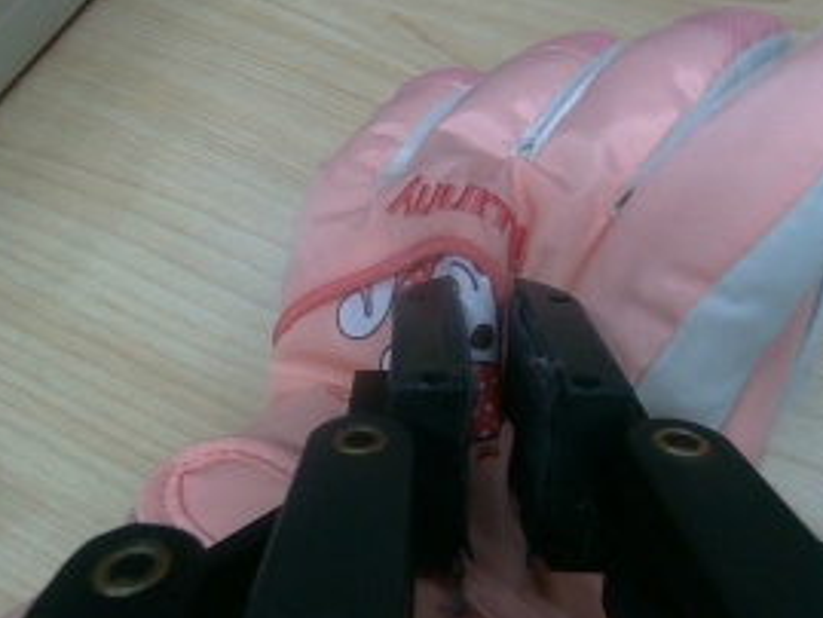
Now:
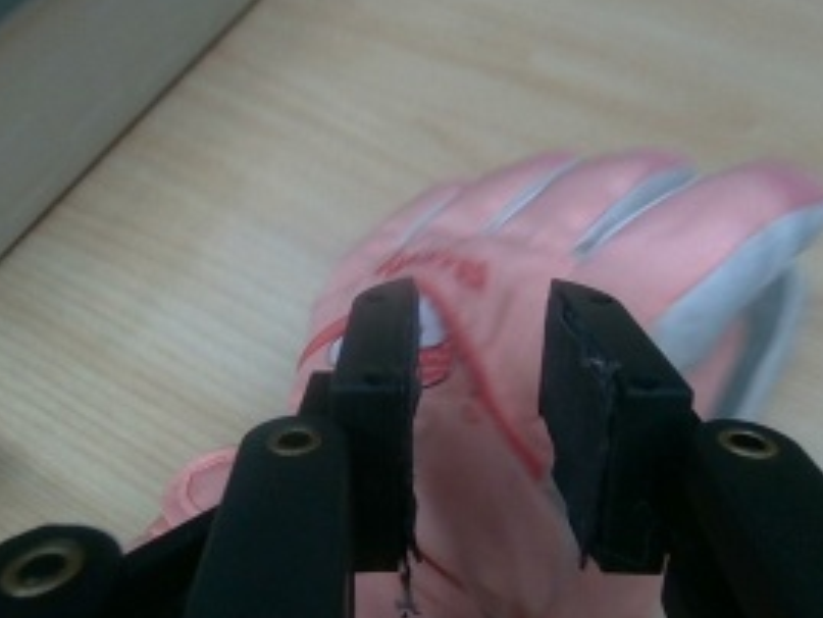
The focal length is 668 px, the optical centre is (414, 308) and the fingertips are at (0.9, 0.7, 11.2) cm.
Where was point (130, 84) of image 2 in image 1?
out of view
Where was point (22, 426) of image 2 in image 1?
out of view
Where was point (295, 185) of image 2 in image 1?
[251, 98]
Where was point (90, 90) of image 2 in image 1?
out of view
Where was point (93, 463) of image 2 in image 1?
[24, 439]
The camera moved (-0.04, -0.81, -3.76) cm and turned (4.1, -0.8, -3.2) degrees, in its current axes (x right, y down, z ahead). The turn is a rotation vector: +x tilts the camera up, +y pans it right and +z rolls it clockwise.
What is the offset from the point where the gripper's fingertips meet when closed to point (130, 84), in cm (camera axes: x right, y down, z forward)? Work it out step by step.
Match in image 1: out of view, so can't triangulate
Estimated depth ≈ 27.1 cm
Right of the camera ≈ -11.7 cm
Down from the camera ≈ -9.2 cm
From the fingertips = (right, down, depth) − fingertips = (-11.7, -9.2, 27.1) − (0.9, 0.7, 11.2) = (-12.6, -9.9, 15.9) cm
If I closed now, would that point be between the fingertips? no
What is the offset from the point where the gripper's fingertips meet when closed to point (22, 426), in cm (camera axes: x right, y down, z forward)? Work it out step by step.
Match in image 1: out of view, so can't triangulate
Estimated depth ≈ 21.8 cm
Right of the camera = (x − centre x) × depth ÷ focal length = (22 − 414) × 21.8 ÷ 668 = -12.8 cm
Down from the camera = (y − centre y) × depth ÷ focal length = (426 − 308) × 21.8 ÷ 668 = 3.9 cm
From the fingertips = (right, down, depth) − fingertips = (-12.8, 3.9, 21.8) − (0.9, 0.7, 11.2) = (-13.7, 3.2, 10.6) cm
If I closed now, would that point be between the fingertips? no
